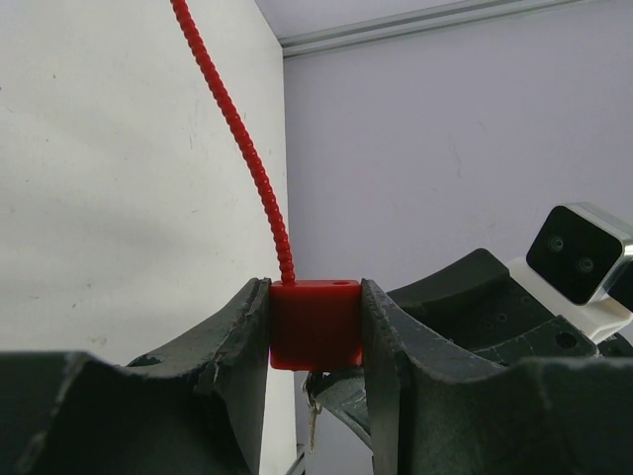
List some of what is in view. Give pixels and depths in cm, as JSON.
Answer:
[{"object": "lock", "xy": [315, 322], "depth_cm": 13.9}]

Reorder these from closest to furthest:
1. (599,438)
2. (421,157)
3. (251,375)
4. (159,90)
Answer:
1. (599,438)
2. (251,375)
3. (159,90)
4. (421,157)

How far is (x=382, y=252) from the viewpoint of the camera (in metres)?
0.659

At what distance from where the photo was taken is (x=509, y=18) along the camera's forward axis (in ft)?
2.137

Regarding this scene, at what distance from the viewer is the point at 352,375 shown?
0.140m

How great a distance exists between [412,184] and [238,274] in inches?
13.79

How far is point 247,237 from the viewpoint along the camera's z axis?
0.496 m

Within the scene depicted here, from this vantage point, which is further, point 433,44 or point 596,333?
point 433,44

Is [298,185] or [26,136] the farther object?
[298,185]

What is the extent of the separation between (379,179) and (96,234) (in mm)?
497

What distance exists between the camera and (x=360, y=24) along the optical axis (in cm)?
69.1

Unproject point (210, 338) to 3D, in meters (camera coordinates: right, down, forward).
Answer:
(-0.024, 0.022, 0.087)

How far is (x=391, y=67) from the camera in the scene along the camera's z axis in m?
0.693

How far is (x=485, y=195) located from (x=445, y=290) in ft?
1.615

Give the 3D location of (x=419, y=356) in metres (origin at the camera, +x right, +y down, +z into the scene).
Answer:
(0.020, 0.022, 0.075)

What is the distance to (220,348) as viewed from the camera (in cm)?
8.1

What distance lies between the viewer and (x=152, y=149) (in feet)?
1.068

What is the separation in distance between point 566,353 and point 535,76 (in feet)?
2.029
